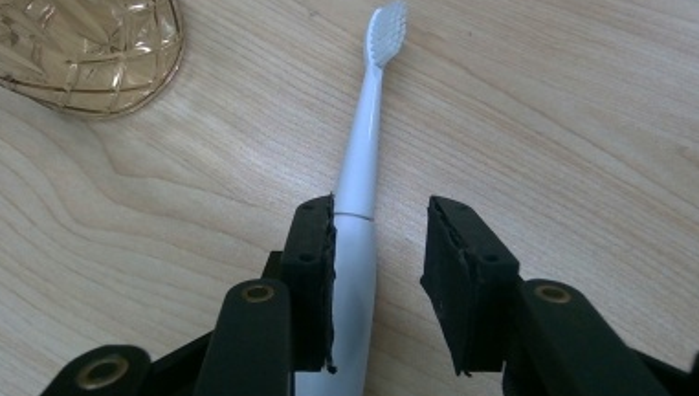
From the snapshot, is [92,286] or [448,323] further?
[92,286]

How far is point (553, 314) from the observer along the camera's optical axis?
64mm

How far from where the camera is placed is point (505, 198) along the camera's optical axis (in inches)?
5.90

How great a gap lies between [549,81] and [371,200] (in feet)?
0.283

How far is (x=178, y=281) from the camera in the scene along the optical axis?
0.150 meters

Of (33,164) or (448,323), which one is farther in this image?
(33,164)

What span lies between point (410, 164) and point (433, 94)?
30 millimetres

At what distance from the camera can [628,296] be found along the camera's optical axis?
0.141 m

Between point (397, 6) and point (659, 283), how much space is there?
0.138m

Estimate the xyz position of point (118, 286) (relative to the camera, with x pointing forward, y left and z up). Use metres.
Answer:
(0.151, 0.089, -0.034)

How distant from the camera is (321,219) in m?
0.090

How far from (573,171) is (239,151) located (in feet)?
0.423

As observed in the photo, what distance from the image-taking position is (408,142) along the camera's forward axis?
0.511ft

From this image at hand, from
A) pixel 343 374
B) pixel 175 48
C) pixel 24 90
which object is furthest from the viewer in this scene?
pixel 175 48

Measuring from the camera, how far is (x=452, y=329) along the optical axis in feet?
0.281

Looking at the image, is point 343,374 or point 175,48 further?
point 175,48

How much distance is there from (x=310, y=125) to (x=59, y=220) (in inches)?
4.25

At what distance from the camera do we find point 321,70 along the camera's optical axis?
16.3 cm

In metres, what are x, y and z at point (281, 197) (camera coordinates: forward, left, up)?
(0.155, 0.026, 0.000)

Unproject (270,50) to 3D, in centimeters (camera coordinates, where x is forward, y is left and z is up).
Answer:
(16.6, 3.3, 6.1)

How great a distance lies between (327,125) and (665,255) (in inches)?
5.23

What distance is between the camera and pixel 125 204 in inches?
6.19

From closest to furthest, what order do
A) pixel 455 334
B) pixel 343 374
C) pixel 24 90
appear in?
pixel 455 334 → pixel 343 374 → pixel 24 90
